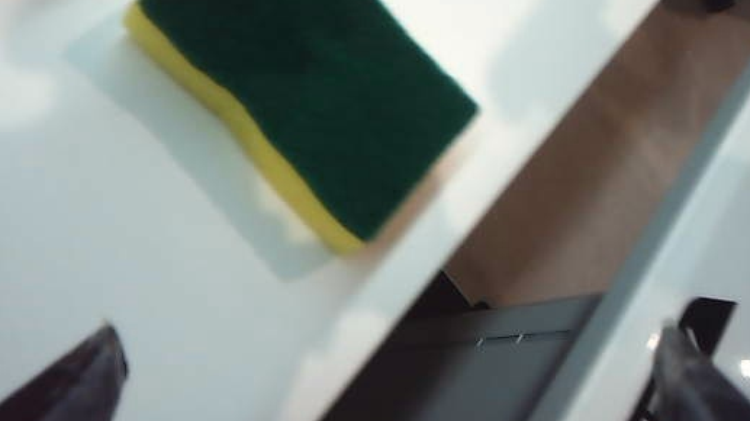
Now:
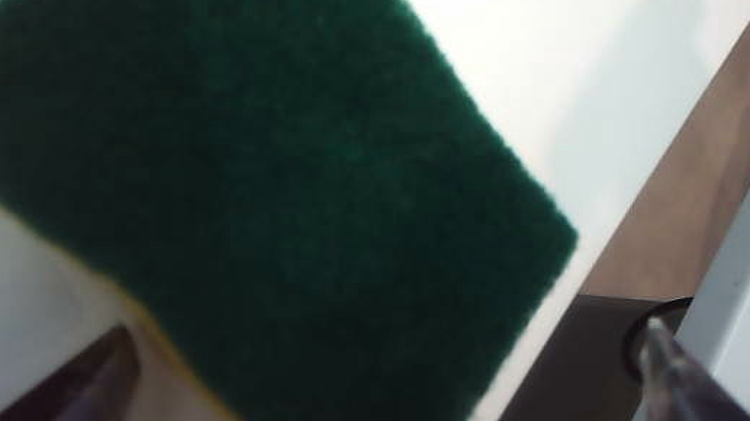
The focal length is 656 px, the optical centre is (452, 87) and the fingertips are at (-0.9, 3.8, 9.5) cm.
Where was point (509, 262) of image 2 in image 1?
[432, 112]
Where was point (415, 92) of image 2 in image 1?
[371, 24]
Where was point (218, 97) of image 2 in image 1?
[267, 16]
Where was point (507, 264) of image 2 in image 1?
[430, 113]
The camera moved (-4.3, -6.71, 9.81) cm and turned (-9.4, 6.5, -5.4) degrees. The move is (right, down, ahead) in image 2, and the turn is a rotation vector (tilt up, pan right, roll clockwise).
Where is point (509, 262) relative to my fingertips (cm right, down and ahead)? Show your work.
Same point in image 1: (432, 112)
Lens distortion: small
Without the rotation = (432, 112) rotated by (9.4, -6.5, 5.4) degrees = (359, -2)
Parallax in y = -2 - 262 = -264 px
Pixels from centre = -2 - 87 = -89 px
Depth = (focal length · move down - pixels from centre · move ahead) / parallax = (656 · (-6.71) - (-89) · 9.81) / (-264) = (-4401.76 - (-873.09)) / (-264) = -3528.67 / (-264) = 13.4 cm
Right of the camera = (x - centre x) · depth / focal length = (509 - 452) · 13.4 / 656 = 1.2 cm
Down from the camera = (y - centre y) · depth / focal length = (262 - 87) · 13.4 / 656 = 3.6 cm
Offset = (right, down, depth) - fingertips = (1.2, 3.6, 13.4) - (-0.9, 3.8, 9.5) = (2.1, -0.2, 3.9) cm
Would the fingertips close on that exact spot? no
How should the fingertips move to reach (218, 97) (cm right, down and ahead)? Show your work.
Same point in image 1: (267, 16)
Lens distortion: small
Without the rotation = (267, 16) rotated by (9.4, -6.5, 5.4) degrees = (189, -123)
Parallax in y = -123 - 97 = -220 px
Pixels from centre = -123 - 87 = -210 px
Depth = (focal length · move down - pixels from centre · move ahead) / parallax = (656 · (-6.71) - (-210) · 9.81) / (-220) = (-4401.76 - (-2060.1)) / (-220) = -2341.66 / (-220) = 10.6 cm
Right of the camera = (x - centre x) · depth / focal length = (218 - 452) · 10.6 / 656 = -3.8 cm
Down from the camera = (y - centre y) · depth / focal length = (97 - 87) · 10.6 / 656 = 0.2 cm
Offset = (right, down, depth) - fingertips = (-3.8, 0.2, 10.6) - (-0.9, 3.8, 9.5) = (-2.9, -3.6, 1.1) cm
Would the fingertips close on that exact spot? no
